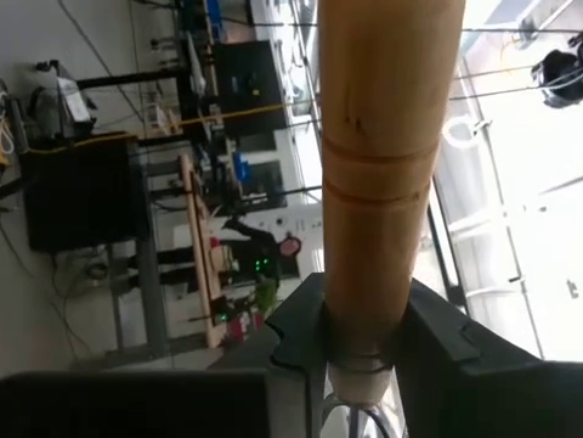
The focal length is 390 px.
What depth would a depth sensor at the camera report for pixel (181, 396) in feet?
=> 0.1
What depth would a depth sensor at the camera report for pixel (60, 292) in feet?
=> 8.0
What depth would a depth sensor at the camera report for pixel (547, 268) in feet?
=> 8.7
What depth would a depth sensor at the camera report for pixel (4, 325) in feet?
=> 6.3
